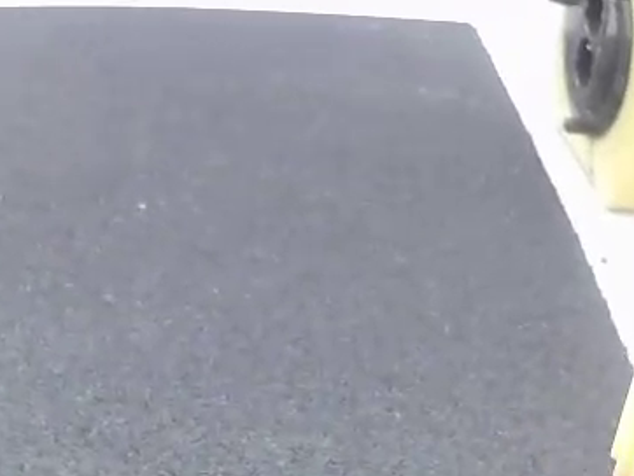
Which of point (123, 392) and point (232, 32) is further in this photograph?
point (232, 32)

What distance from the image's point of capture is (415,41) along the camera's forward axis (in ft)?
2.70

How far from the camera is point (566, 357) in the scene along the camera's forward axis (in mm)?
447

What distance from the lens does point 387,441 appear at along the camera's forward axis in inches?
15.30

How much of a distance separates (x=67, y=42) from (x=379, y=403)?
48.0cm

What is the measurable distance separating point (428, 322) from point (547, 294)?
74 mm

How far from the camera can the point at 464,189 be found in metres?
0.59

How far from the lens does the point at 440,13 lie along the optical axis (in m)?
0.93

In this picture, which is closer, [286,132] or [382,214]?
[382,214]

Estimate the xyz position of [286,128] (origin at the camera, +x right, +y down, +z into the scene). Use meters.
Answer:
(-0.020, -0.073, 0.644)

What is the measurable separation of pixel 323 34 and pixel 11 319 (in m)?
0.46

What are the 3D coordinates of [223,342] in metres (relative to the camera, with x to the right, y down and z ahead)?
(-0.042, 0.047, 0.439)

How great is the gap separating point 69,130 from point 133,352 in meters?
0.24

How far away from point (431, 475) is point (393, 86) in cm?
40.8

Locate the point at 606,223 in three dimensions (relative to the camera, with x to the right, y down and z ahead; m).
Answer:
(0.187, -0.009, 0.596)

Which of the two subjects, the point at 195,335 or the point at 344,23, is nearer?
the point at 195,335

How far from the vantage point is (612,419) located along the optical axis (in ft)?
1.34

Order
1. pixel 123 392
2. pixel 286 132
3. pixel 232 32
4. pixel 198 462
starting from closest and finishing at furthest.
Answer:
pixel 198 462
pixel 123 392
pixel 286 132
pixel 232 32

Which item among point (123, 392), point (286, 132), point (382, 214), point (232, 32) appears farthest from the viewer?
point (232, 32)

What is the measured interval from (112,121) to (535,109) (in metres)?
0.33

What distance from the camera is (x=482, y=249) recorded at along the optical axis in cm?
52.9

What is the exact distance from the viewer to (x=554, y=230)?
554mm

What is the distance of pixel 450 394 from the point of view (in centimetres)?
41.8
